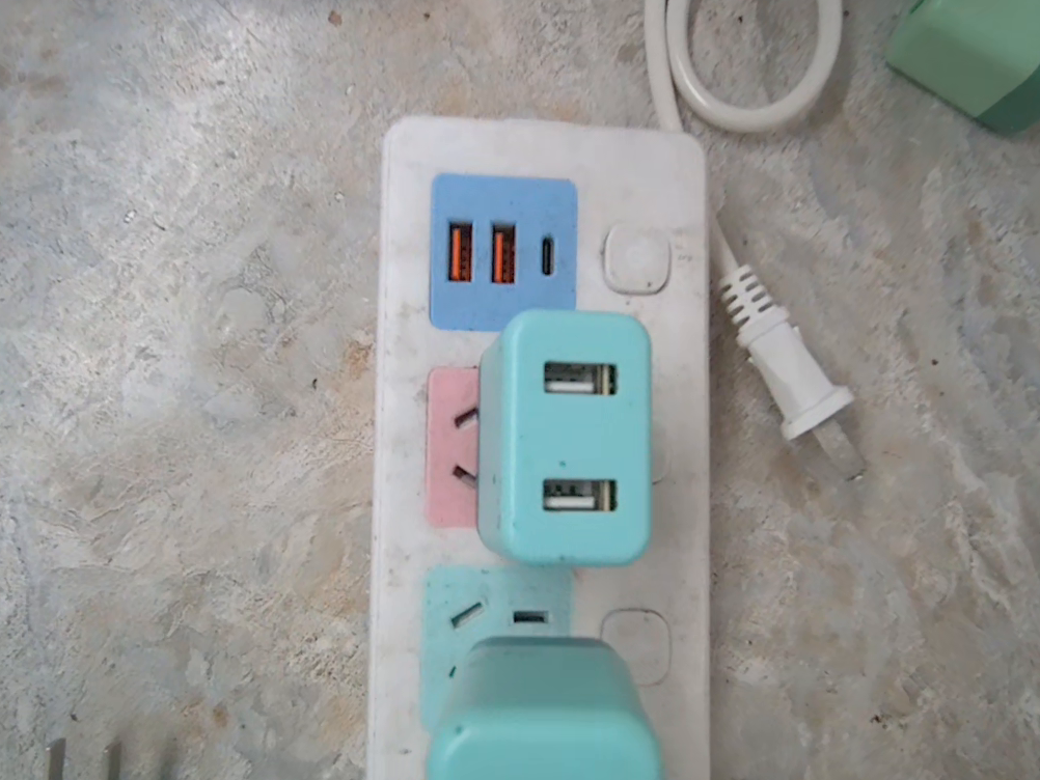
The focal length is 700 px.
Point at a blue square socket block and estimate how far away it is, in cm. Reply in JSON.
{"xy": [502, 224], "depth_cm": 17.3}
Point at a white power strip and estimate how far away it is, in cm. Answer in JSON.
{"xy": [634, 172], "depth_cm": 18.0}
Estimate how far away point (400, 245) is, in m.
0.169
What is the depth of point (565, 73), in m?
0.210
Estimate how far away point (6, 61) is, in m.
0.191
